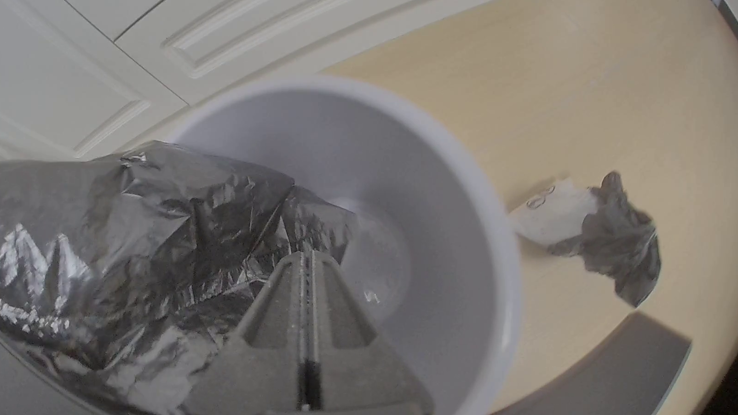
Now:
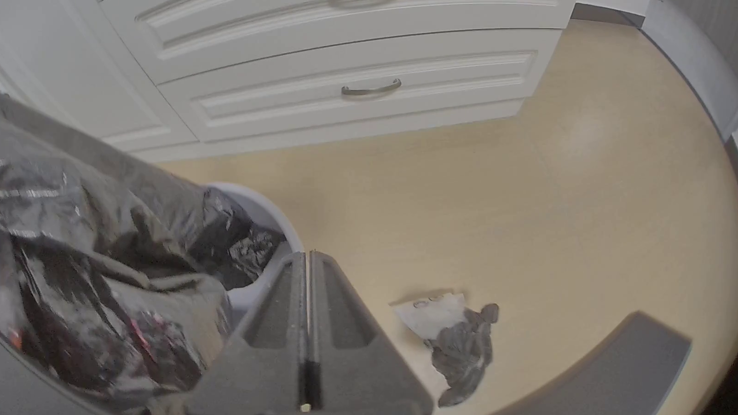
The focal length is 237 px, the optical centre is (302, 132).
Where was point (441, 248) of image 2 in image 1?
[523, 134]
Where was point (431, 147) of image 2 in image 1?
[464, 31]
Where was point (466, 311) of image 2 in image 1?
[592, 190]
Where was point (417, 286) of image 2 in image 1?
[517, 186]
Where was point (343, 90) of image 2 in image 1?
out of view
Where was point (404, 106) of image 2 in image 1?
out of view
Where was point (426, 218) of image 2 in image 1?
[494, 106]
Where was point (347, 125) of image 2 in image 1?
[363, 28]
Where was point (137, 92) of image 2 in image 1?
[95, 62]
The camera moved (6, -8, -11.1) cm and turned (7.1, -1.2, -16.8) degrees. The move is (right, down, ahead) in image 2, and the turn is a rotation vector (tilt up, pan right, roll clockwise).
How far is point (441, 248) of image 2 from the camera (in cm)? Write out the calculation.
Match in image 1: (523, 134)
Lens distortion: too large to triangulate
Depth by eye ≈ 36.7 cm
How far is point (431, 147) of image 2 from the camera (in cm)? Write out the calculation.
Match in image 1: (464, 31)
Lens distortion: too large to triangulate
Depth by eye ≈ 49.8 cm
